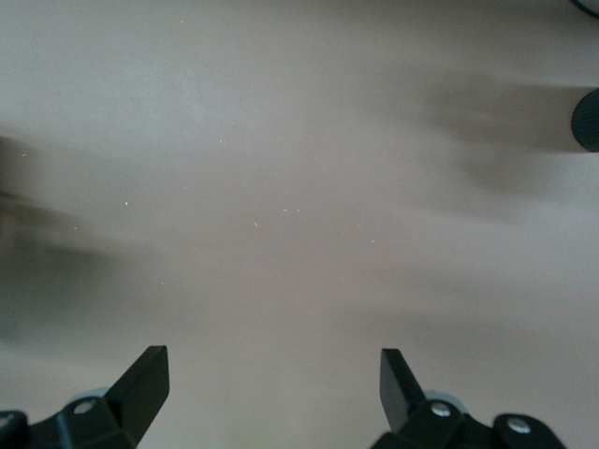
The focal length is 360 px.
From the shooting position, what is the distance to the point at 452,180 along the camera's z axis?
57.1 cm

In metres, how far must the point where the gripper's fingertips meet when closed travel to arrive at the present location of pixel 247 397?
0.55

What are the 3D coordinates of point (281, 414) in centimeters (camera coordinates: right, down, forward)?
(-3.7, 34.1, 65.0)

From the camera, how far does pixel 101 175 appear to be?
0.60 meters

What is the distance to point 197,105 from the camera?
0.58m

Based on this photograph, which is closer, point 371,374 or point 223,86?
point 223,86

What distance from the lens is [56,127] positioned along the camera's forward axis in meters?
0.59

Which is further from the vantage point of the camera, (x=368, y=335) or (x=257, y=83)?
(x=368, y=335)

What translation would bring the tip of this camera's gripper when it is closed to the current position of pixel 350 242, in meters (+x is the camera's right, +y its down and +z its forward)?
(0.091, -0.032, 0.432)

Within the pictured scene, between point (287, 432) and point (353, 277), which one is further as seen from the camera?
point (287, 432)

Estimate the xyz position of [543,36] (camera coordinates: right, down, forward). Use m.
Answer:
(0.358, -0.282, 0.533)

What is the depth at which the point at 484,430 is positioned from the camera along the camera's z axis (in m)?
0.10

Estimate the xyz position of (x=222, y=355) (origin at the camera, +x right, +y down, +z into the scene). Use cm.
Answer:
(-14.1, 23.0, 63.9)

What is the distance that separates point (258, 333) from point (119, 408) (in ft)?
1.75

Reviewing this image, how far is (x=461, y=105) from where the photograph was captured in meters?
0.55

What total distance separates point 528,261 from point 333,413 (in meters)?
0.42

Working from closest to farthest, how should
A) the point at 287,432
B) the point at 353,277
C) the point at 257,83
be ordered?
the point at 257,83 < the point at 353,277 < the point at 287,432

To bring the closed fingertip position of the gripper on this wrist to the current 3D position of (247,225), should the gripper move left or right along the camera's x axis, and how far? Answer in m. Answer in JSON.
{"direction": "left", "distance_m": 0.079}

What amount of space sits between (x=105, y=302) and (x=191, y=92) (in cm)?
39.4

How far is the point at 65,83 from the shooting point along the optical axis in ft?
1.91

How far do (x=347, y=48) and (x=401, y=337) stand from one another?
0.48 metres

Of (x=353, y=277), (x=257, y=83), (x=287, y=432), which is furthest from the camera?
(x=287, y=432)

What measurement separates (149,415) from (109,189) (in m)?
0.56

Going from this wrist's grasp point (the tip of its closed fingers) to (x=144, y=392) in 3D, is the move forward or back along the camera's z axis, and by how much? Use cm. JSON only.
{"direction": "back", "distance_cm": 3.6}

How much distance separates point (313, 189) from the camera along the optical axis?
0.59 metres

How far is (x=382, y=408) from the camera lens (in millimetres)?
637

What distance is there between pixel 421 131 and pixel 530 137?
167 millimetres
